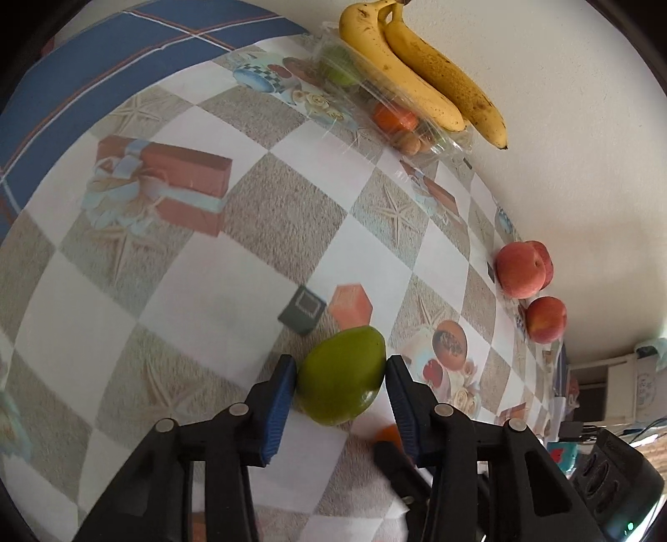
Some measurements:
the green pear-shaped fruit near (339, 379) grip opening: 45 mm
